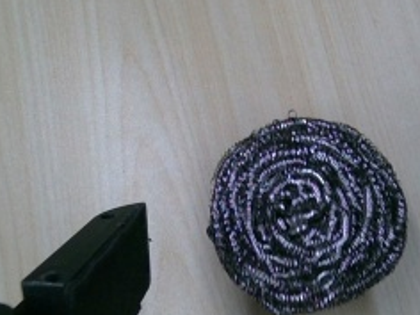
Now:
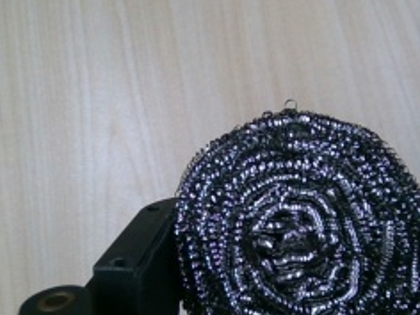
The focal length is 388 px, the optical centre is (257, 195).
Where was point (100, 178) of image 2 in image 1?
[115, 106]
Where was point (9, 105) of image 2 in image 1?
[4, 31]
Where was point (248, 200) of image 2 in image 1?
moved
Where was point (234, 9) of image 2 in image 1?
out of view
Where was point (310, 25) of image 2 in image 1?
out of view
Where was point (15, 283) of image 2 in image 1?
[19, 233]
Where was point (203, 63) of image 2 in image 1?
out of view
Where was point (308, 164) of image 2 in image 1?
moved
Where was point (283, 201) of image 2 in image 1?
moved
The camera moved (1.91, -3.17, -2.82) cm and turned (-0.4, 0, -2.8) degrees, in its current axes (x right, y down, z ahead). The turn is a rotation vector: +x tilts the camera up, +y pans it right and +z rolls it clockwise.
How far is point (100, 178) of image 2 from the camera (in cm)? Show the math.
In image 1: (115, 106)
Lens distortion: small
With the camera's turn undone = (115, 106) rotated by (0.4, 0, 2.8) degrees = (119, 96)
Parallax in y = 96 - 178 = -82 px
Pixels from centre = 96 - 195 = -99 px
Depth = (focal length · move down - pixels from centre · move ahead) / parallax = (388 · (-3.17) - (-99) · (-2.82)) / (-82) = (-1229.96 - 279.18) / (-82) = -1509.14 / (-82) = 18.4 cm
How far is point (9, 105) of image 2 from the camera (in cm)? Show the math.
In image 1: (4, 31)
Lens distortion: small
With the camera's turn undone = (4, 31) rotated by (0.4, 0, 2.8) degrees = (12, 16)
Parallax in y = 16 - 105 = -89 px
Pixels from centre = 16 - 195 = -179 px
Depth = (focal length · move down - pixels from centre · move ahead) / parallax = (388 · (-3.17) - (-179) · (-2.82)) / (-89) = (-1229.96 - 504.78) / (-89) = -1734.74 / (-89) = 19.5 cm
